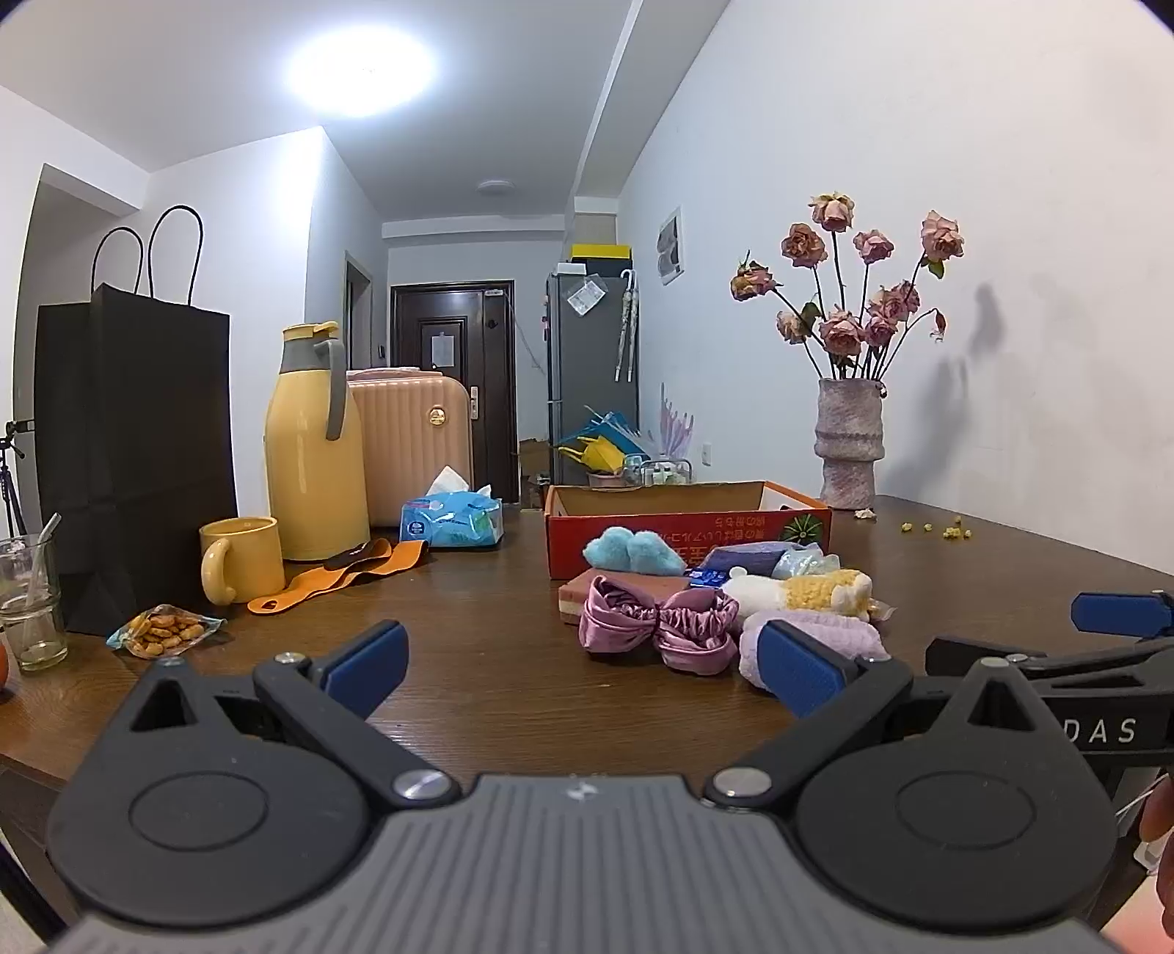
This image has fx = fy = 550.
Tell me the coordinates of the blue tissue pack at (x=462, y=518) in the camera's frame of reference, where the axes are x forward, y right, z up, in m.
0.720, -0.165, -0.036
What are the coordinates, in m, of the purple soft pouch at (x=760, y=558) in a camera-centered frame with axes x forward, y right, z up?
0.515, 0.170, -0.065
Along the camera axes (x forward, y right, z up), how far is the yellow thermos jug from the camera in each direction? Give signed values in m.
0.630, -0.346, 0.087
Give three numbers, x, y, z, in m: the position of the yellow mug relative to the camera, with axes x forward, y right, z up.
0.486, -0.357, -0.080
